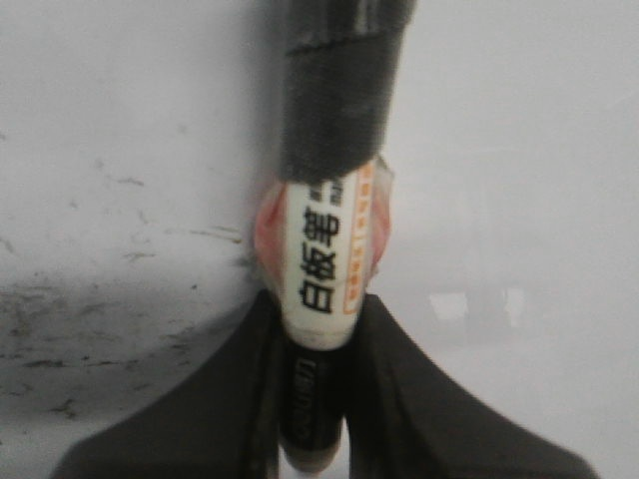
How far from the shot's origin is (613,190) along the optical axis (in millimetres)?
121

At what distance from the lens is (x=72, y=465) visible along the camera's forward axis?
0.055 m

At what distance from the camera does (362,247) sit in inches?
3.72

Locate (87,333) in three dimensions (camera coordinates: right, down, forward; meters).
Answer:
(-0.056, 0.028, 0.120)

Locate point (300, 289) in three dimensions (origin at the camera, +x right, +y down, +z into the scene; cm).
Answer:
(-0.4, 1.4, 9.6)

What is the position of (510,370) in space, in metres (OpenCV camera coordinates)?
(0.055, 0.044, 0.143)

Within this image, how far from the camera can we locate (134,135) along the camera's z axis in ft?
0.322

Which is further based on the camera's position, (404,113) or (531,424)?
(531,424)

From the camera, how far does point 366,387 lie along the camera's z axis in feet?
0.296

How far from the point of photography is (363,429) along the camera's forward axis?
9.1 centimetres

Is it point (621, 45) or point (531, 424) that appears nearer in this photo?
point (621, 45)

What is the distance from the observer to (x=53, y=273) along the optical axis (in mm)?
111

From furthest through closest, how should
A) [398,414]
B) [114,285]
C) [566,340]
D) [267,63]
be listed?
1. [566,340]
2. [114,285]
3. [267,63]
4. [398,414]

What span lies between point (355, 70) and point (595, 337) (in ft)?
0.367

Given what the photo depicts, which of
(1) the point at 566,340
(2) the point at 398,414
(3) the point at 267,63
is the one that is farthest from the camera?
(1) the point at 566,340

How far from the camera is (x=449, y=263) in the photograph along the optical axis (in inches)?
4.84

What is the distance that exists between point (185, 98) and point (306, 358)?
0.058 meters

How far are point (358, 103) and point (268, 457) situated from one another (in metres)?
0.058

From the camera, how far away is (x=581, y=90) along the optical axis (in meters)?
0.109

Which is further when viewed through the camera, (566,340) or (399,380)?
(566,340)

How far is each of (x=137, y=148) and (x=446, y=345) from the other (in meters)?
0.094

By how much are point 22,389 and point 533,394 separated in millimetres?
142
